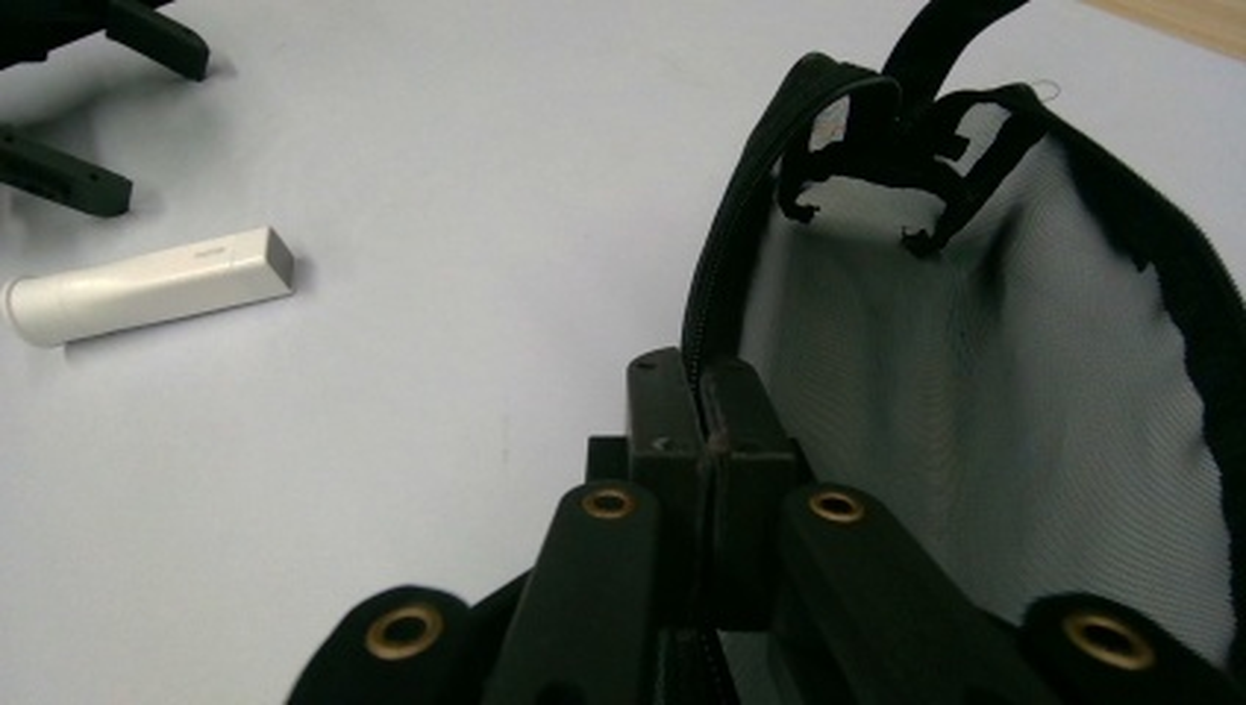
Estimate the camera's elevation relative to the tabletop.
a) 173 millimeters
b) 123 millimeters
a
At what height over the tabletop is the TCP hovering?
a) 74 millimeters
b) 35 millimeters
a
